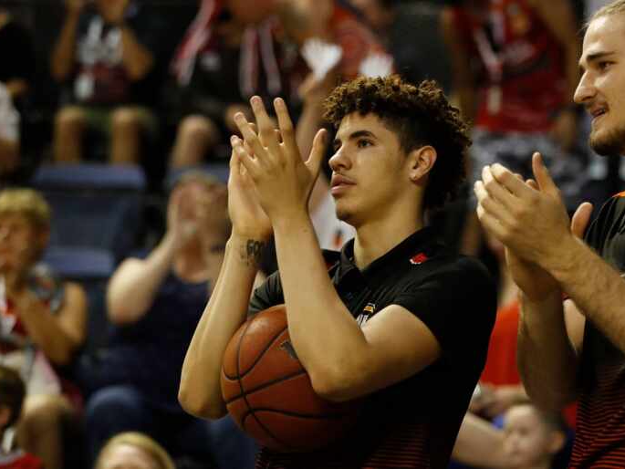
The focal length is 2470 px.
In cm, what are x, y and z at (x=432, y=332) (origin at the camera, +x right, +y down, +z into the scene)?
(28, 23, 577)

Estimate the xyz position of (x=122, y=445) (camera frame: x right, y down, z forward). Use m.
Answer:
(-0.73, 0.81, 9.46)

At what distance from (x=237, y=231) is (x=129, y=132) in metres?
9.41

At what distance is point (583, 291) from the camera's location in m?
5.28

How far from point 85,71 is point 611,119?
11.0 m

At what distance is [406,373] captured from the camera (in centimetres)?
567

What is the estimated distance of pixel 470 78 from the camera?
14.7 m

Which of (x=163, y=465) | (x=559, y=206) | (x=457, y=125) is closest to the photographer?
(x=559, y=206)

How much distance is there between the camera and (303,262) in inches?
223

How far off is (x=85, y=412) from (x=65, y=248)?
138 inches

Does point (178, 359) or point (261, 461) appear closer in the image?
point (261, 461)

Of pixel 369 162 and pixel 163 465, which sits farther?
pixel 163 465

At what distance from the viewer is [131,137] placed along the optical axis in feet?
51.8

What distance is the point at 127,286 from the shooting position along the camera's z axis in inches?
449

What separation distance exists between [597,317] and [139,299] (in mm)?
6206

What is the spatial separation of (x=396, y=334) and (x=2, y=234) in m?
6.50

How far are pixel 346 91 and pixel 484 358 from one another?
2.80ft

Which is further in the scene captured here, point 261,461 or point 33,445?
point 33,445

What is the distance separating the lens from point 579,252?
530cm

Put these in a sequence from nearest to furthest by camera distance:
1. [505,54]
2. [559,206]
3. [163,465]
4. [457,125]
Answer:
[559,206], [457,125], [163,465], [505,54]

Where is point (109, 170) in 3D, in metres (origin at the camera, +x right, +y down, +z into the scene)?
(-1.30, -0.41, 15.79)

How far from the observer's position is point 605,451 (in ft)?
18.6

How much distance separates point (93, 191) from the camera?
15.8 meters
